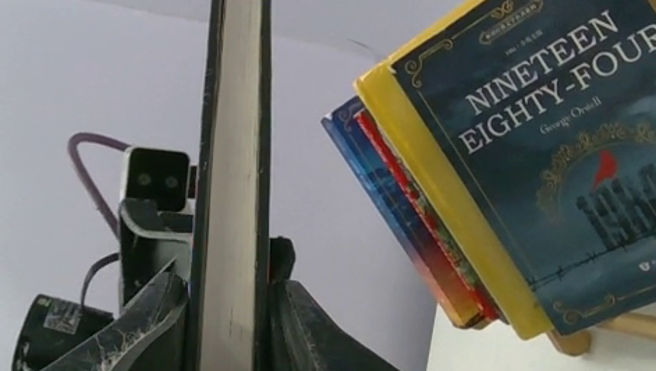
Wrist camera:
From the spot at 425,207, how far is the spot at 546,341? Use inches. 9.2 inches
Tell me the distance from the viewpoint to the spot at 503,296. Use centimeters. 43.6 centimeters
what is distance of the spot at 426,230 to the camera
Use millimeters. 502 millimeters
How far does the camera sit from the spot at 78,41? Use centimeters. 86.3 centimeters
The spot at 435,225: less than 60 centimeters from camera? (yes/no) yes
